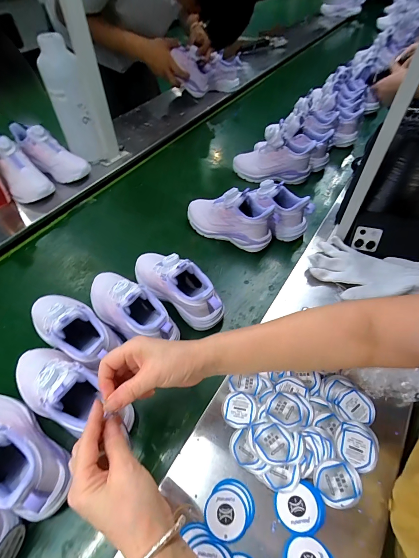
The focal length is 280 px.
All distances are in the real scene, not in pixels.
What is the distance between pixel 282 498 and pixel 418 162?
1.834 feet

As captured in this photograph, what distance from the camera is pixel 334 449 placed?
33.3 cm

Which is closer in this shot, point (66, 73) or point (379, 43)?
point (66, 73)

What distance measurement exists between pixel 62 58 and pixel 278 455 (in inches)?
33.98

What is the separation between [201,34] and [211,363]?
1.110 metres

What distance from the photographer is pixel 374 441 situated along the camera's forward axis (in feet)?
1.105

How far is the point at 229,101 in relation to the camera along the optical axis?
1237mm

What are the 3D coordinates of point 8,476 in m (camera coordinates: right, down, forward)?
(-0.248, 0.244, 0.321)

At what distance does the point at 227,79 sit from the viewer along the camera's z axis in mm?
1178

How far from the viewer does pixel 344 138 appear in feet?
2.872

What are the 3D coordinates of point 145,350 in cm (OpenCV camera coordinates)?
(-7.0, 7.9, 29.7)

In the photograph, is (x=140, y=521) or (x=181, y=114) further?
(x=181, y=114)

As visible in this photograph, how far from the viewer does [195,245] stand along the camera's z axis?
626mm

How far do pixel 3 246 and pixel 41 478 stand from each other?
0.504m

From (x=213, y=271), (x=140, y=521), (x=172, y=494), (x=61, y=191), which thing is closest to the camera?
(x=140, y=521)

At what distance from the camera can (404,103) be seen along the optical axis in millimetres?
386

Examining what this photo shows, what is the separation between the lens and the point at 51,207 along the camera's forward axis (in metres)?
0.717

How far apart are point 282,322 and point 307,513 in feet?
0.700

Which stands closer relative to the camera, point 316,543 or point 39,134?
point 316,543

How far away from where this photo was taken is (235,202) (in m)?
0.568

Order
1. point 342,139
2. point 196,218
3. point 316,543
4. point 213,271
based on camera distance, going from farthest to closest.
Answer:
point 342,139
point 196,218
point 213,271
point 316,543

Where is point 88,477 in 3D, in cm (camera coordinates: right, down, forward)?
(-10.4, 17.2, 22.6)

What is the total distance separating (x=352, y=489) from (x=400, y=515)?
0.046 m
